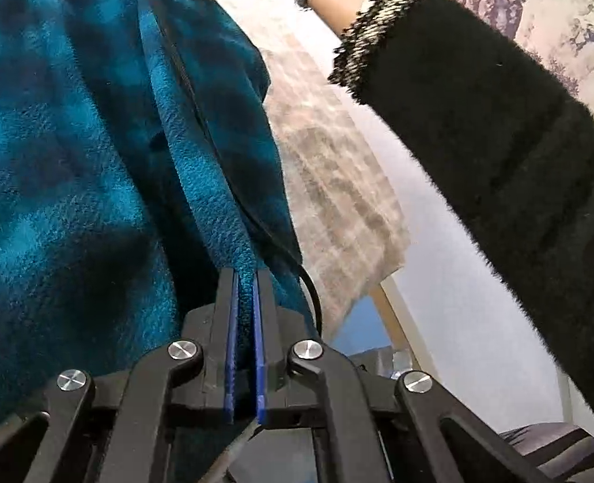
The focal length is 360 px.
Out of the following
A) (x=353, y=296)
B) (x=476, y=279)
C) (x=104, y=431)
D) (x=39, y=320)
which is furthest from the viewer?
(x=476, y=279)

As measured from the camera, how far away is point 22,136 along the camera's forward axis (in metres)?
0.098

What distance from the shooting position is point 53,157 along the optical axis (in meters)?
0.104

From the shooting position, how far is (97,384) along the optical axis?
2.79 inches

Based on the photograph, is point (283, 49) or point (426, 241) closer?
point (283, 49)

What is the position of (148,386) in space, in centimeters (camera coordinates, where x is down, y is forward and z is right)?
(3.2, 6.8, -3.1)

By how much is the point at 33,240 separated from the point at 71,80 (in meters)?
0.077

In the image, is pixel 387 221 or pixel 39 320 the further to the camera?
pixel 387 221

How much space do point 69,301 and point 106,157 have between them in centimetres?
5.7

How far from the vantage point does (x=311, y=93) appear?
445mm

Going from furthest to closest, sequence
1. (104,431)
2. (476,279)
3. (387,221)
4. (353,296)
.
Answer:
(476,279), (387,221), (353,296), (104,431)

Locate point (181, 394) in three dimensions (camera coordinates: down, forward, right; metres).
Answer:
(0.035, 0.073, -0.024)

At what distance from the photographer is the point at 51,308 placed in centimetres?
8.9

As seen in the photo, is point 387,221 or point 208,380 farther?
point 387,221

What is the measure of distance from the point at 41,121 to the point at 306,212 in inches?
8.52

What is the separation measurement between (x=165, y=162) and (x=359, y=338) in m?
0.882

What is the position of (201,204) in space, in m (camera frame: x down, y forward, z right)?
(-0.013, 0.126, -0.034)

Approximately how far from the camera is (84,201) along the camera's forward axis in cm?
10.8

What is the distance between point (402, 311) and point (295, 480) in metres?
0.727

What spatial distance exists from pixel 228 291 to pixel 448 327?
3.791 ft

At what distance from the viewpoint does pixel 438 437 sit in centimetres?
6.1

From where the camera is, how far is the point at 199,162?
0.128 m

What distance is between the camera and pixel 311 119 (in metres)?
0.392
